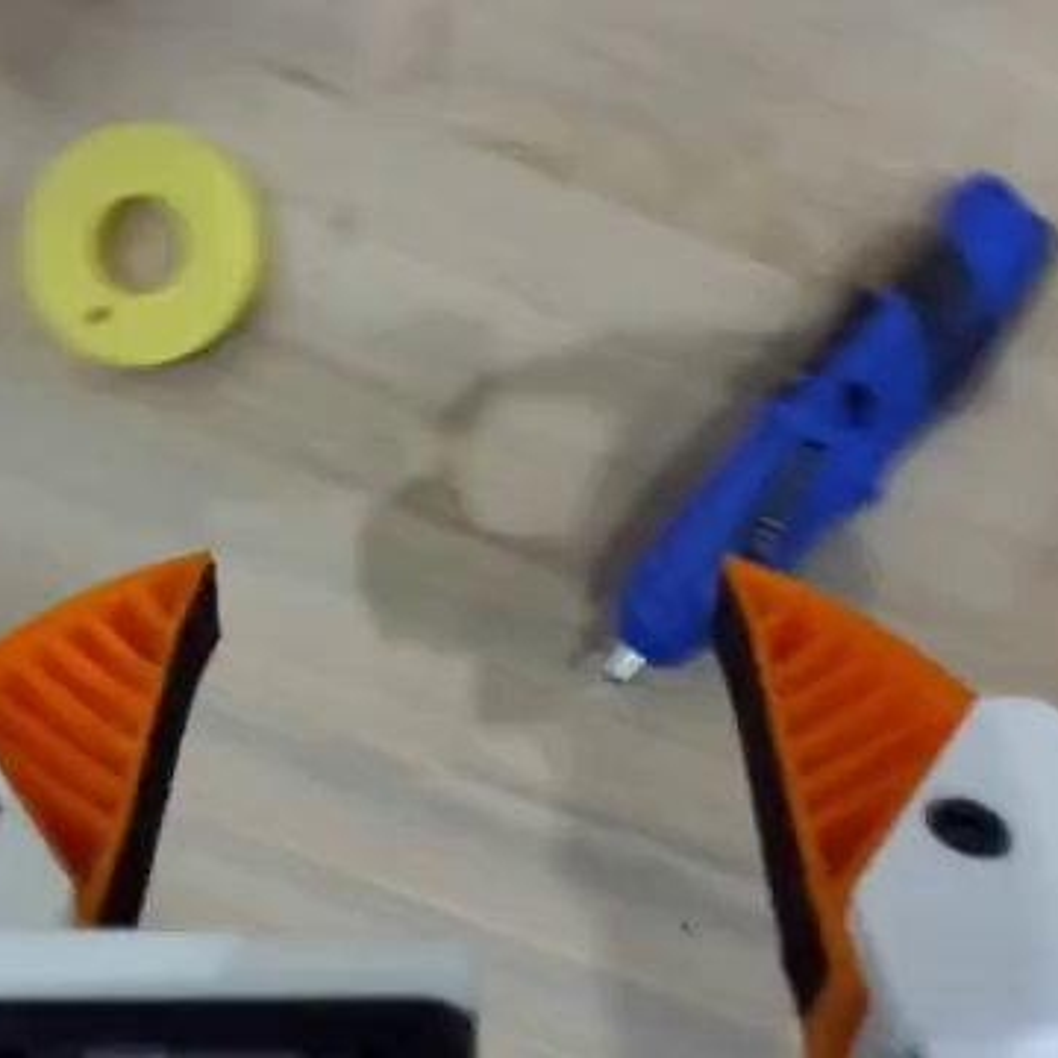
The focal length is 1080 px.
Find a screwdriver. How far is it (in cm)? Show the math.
Location: (833, 412)
Endpoints: (610, 675), (1032, 209)
Size in the image = √((1032 − 610)² + (675 − 209)²) = 629 px
Actual size ≈ 22.4 cm
Distance from the camera = focal length × actual size ÷ size in the image = 1080 × 22.4 ÷ 629 = 38.5 cm
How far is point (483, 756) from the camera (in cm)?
44.0
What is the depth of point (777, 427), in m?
0.374
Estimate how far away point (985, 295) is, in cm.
36.5
